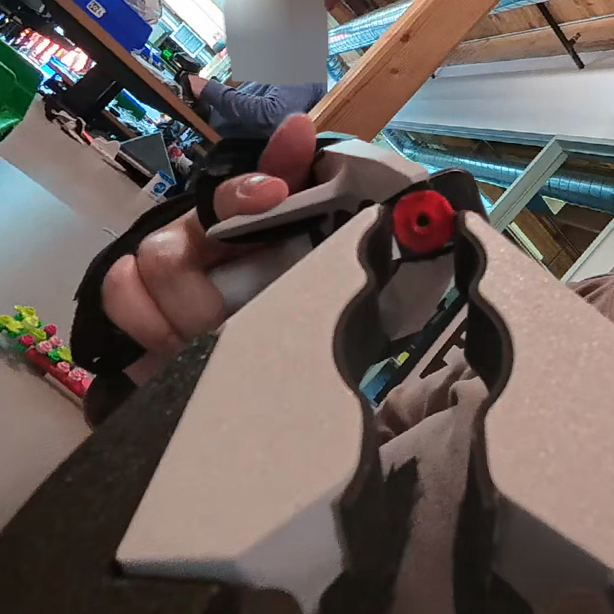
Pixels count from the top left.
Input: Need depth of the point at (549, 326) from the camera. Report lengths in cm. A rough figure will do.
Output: 9cm.
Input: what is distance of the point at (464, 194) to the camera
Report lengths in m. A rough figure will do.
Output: 0.29m.
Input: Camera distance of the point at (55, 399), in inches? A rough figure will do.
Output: 15in.
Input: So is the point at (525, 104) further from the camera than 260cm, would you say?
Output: Yes.
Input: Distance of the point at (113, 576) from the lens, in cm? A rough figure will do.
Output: 7cm.
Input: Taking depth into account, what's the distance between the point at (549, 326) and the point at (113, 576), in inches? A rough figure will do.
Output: 3in.
